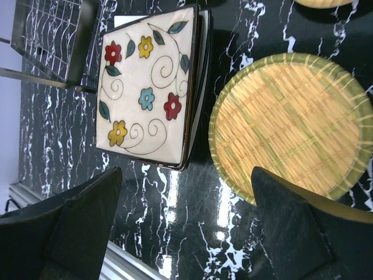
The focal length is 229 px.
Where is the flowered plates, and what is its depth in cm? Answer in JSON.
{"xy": [146, 82], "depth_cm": 35.0}
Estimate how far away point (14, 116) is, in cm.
84.6
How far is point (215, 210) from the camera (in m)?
0.334
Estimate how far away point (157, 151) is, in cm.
32.2
